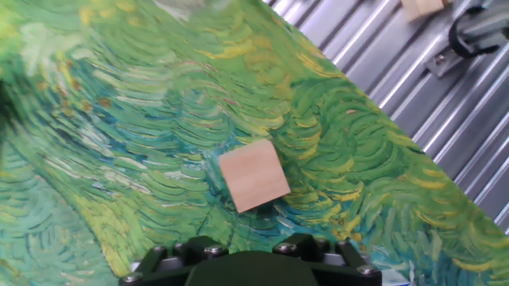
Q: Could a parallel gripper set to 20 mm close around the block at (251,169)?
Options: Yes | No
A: No
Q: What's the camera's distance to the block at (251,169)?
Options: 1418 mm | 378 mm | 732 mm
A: 378 mm
